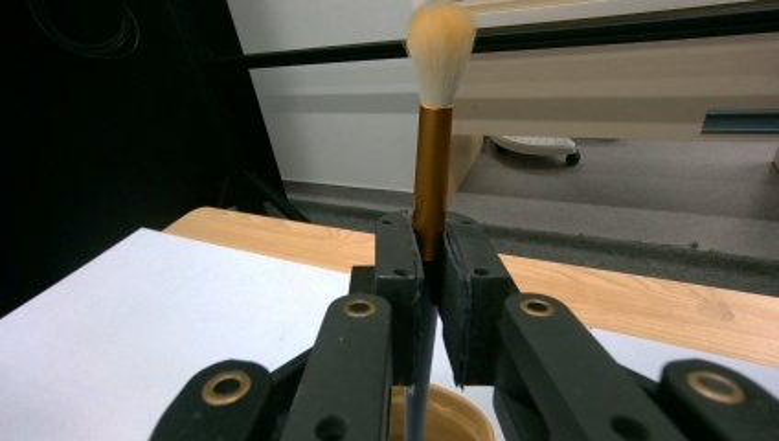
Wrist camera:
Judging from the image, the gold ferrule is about 1.5 inches long.
